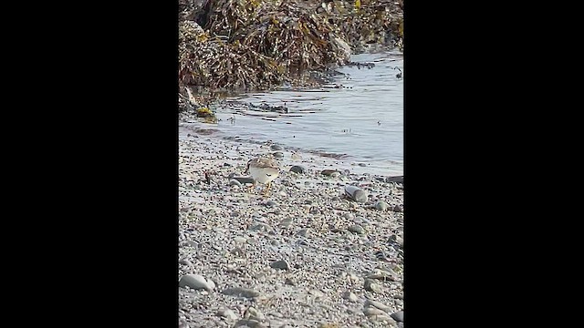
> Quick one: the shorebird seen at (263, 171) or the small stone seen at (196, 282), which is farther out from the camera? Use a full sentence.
Checking the small stone seen at (196, 282) against the shorebird seen at (263, 171), the farther from the camera turns out to be the shorebird.
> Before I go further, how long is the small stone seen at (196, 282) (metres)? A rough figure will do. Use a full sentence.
The actual length of the small stone seen at (196, 282) is close to 0.09 metres.
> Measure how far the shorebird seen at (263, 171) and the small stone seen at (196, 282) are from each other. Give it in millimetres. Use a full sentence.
Measured in 3D, the distance from the shorebird seen at (263, 171) to the small stone seen at (196, 282) is 982 millimetres.
